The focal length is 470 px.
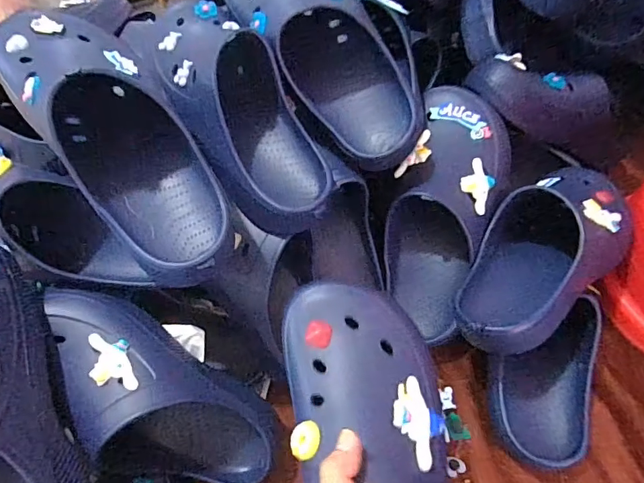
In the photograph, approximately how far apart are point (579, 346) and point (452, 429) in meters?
0.17

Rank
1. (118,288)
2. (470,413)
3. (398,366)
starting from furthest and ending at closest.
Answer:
1. (470,413)
2. (118,288)
3. (398,366)

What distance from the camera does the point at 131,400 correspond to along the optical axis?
0.39 metres

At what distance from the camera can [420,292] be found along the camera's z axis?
21.71 inches

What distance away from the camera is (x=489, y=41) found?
638mm

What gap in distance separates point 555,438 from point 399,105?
0.37m

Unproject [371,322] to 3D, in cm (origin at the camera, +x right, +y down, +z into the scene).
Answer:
(3.7, 6.2, 36.0)

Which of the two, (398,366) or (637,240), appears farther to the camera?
(637,240)

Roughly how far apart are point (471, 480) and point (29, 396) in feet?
1.39

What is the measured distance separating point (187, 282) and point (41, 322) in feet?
0.44

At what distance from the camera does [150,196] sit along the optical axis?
0.42 m

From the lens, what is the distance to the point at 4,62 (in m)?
0.41

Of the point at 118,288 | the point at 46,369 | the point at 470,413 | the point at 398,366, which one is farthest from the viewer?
the point at 470,413

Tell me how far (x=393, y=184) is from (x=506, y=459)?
0.32m

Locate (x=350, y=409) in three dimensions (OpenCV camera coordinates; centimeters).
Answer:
(2.0, 12.1, 33.4)

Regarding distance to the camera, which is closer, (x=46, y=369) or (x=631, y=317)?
(x=46, y=369)

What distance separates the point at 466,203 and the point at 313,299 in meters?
0.23

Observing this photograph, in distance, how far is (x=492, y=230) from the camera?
527mm

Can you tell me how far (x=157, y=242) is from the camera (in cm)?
40.0

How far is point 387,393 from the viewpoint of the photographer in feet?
1.09

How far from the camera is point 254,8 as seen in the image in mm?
505

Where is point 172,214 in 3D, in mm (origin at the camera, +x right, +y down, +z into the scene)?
(-134, -24, 413)
